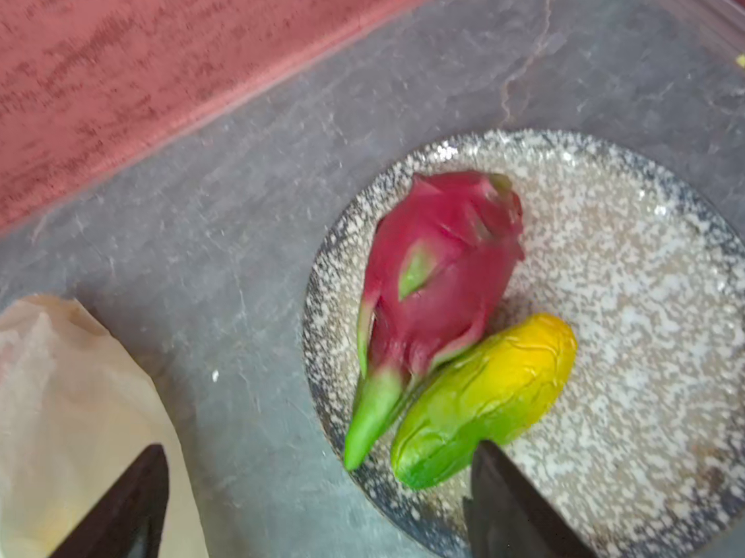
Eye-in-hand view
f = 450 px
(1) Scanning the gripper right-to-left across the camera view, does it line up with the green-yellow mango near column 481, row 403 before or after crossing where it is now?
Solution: Before
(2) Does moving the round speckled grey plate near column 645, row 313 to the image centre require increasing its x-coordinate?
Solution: No
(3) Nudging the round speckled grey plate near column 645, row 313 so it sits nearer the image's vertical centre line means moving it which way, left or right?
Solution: Left
